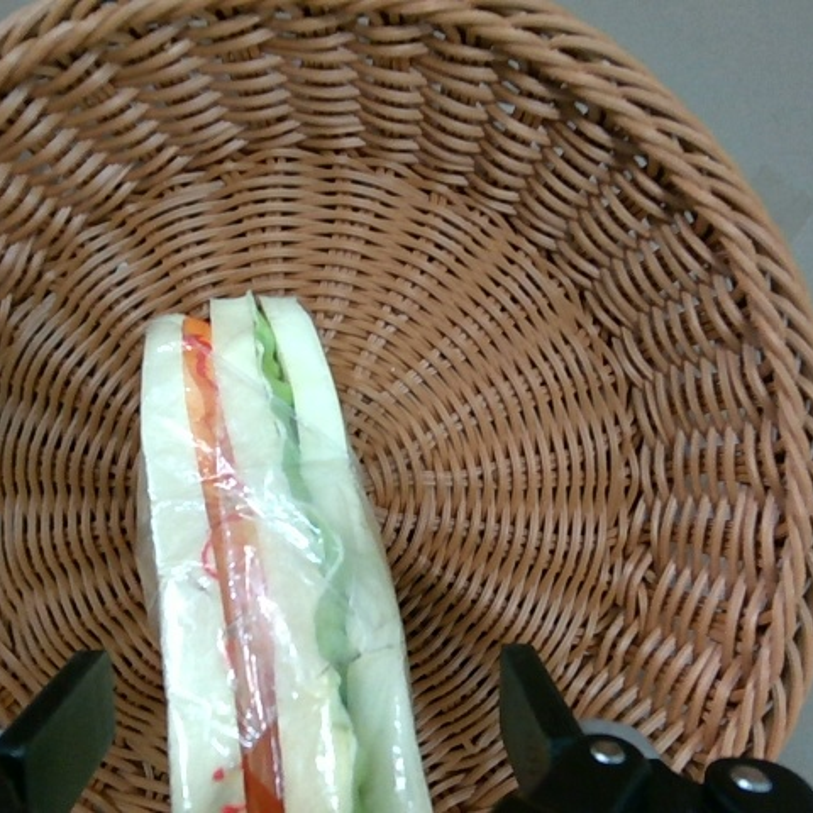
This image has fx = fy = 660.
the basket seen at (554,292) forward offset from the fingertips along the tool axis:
6.3 cm
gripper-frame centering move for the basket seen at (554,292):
Right: 7.9 cm / up: 8.3 cm
